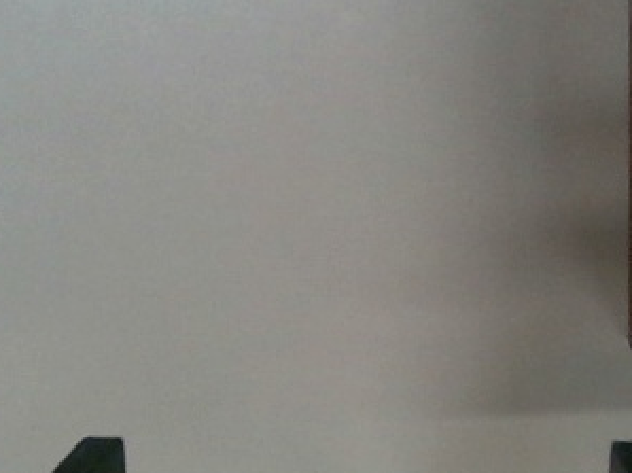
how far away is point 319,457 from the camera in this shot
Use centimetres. roughly 73.2 centimetres
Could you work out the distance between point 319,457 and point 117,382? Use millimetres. roughly 184 millimetres
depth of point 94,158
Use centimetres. roughly 68.5 centimetres
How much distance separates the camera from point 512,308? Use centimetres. roughly 67.1 centimetres
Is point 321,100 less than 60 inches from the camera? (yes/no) yes
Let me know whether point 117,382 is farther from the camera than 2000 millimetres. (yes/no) no
